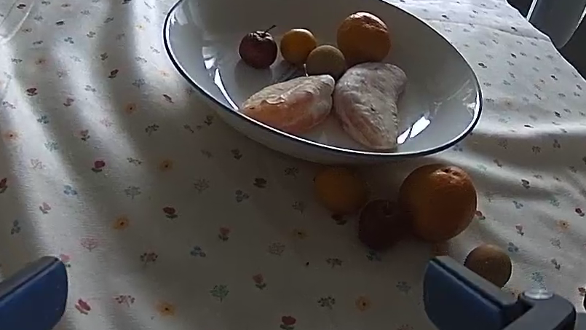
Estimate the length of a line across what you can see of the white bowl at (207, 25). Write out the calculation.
Physical span ≈ 19.9 cm
Edge pixels: (165, 28), (478, 117)
Span in pixels = √((478 − 165)² + (117 − 28)²) = 325 px
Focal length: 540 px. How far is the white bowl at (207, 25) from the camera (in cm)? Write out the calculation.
Depth = focal length × physical span / span in pixels = 540 × 19.9 / 325 = 33.1 cm
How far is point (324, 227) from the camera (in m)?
0.27
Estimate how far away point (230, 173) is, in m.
0.29
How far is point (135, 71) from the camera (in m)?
0.34
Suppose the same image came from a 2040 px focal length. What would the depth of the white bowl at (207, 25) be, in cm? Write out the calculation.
Depth = focal length × physical span / span in pixels = 2040 × 19.9 / 325 = 124.9 cm
